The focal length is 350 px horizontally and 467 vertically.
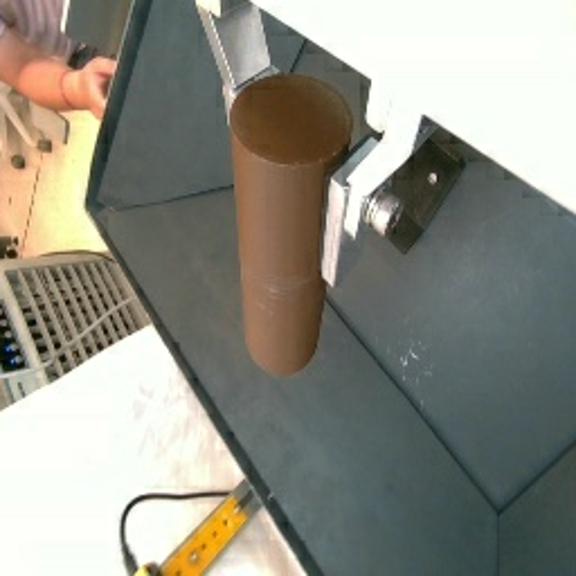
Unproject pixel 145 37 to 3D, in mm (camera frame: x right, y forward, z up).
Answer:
(-193, 492, 266)

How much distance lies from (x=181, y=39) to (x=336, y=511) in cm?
52.8

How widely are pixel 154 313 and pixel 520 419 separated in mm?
510

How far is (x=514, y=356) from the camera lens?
42.5 centimetres

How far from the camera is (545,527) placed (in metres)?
0.39

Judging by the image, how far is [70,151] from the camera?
2.05 meters

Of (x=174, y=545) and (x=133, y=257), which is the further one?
(x=133, y=257)

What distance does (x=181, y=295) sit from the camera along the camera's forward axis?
53.9 cm

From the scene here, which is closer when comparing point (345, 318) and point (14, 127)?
point (345, 318)

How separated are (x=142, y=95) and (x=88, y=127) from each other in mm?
1718

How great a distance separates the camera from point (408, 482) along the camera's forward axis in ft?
1.48

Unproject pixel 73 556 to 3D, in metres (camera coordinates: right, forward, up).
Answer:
(-0.221, 0.368, -0.214)

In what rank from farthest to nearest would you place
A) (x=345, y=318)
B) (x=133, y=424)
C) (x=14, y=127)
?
(x=14, y=127) → (x=345, y=318) → (x=133, y=424)

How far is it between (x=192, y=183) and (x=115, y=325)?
914 mm

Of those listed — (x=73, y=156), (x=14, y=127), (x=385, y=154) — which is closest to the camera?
(x=385, y=154)

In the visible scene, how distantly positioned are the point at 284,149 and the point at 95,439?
41.0 centimetres

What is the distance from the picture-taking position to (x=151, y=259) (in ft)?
1.84

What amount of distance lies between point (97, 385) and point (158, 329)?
11.2cm

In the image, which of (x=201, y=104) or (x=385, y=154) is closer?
(x=385, y=154)

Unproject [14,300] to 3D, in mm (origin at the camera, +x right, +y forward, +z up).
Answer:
(-842, 1097, -30)

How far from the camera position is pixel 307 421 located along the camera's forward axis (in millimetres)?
476

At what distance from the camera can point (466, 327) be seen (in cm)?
44.9

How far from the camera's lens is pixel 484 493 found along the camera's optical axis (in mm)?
457
